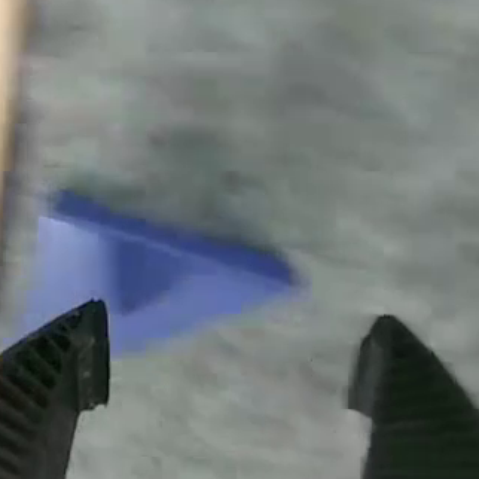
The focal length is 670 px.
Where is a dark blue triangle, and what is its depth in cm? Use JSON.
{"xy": [152, 271], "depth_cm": 12.4}
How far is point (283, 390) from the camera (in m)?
0.148
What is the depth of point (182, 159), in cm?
12.0
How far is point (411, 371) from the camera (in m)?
0.104
